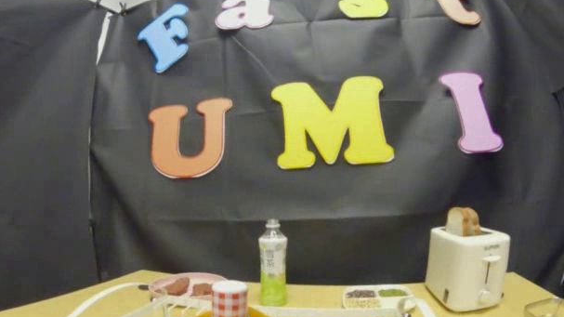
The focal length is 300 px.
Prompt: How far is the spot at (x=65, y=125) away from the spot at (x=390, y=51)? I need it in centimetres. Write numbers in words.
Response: one hundred twenty-two centimetres

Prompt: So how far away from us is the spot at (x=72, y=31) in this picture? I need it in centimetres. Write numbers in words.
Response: ninety-seven centimetres

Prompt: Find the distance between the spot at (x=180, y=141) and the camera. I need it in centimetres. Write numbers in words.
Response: one hundred one centimetres

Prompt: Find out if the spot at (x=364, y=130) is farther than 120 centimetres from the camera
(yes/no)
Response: no

